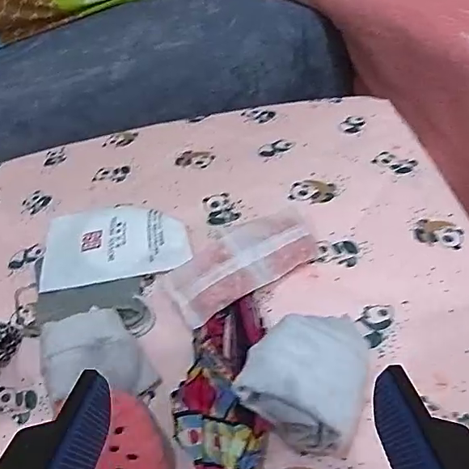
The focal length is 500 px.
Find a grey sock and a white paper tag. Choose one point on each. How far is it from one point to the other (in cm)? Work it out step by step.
Grey sock: pixel (304, 390), depth ≈ 21.7 cm
White paper tag: pixel (110, 249), depth ≈ 34.3 cm
Gap in the image plane ≈ 13.6 cm
Depth gap = 34.3 - 21.7 = 12.6 cm
Total distance = sqrt(gap in the image plane^2 + depth gap^2) = sqrt(13.6^2 + 12.6^2) = 18.5 cm
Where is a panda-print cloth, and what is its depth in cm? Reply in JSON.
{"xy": [441, 277], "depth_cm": 30.2}
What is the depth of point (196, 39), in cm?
71.2
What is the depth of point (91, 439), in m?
0.104
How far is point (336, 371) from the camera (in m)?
0.221
